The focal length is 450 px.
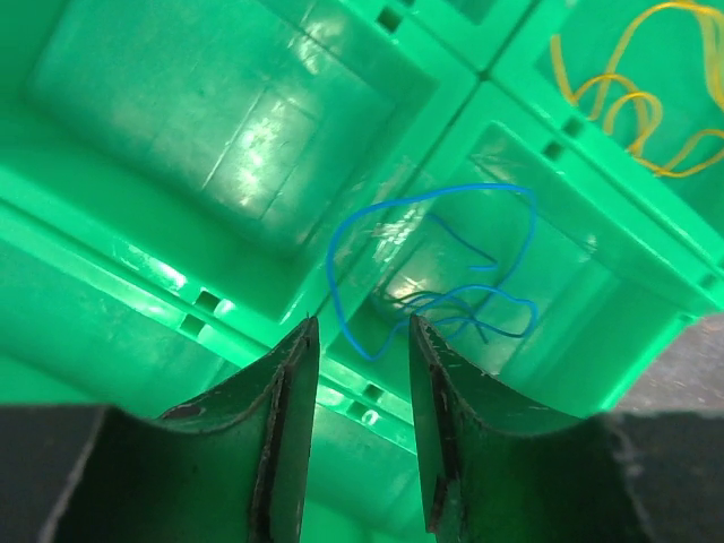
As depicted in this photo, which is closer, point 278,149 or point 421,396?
point 421,396

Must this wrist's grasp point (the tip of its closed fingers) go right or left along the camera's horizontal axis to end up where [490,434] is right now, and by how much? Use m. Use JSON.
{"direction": "right", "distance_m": 0.017}

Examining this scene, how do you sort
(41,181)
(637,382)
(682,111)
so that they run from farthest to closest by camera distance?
(637,382)
(682,111)
(41,181)

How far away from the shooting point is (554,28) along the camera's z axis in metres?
0.142

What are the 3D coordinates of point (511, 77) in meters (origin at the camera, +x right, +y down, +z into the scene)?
(0.047, -0.064, 0.145)

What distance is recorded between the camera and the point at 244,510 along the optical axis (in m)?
0.064

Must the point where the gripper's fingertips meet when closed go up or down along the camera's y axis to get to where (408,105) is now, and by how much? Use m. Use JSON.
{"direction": "up", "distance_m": 0.081}

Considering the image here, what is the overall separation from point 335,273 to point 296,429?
0.065m

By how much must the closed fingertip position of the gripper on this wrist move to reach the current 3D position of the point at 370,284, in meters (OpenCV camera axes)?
(0.003, -0.015, 0.009)

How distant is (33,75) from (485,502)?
0.243m

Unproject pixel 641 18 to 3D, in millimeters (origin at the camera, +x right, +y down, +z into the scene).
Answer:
(132, -123, 212)

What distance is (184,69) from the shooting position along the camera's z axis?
0.661 feet

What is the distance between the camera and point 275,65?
0.673ft

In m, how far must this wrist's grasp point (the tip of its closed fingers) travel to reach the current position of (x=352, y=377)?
0.028

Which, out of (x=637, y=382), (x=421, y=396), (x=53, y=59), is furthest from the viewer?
(x=637, y=382)

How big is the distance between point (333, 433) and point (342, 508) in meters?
0.054

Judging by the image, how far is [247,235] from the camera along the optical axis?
0.734ft

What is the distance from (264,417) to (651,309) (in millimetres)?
228

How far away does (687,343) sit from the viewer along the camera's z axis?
27.8 cm

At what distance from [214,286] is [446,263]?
0.423ft

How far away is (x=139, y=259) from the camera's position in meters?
0.149

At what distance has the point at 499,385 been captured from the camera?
0.092 meters

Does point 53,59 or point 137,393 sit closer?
point 53,59

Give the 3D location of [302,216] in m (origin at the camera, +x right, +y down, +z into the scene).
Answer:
(-0.034, -0.028, 0.225)

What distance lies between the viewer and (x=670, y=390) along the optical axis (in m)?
0.286

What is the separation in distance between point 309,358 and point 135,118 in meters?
0.155

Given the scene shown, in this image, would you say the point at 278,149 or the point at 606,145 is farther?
the point at 278,149
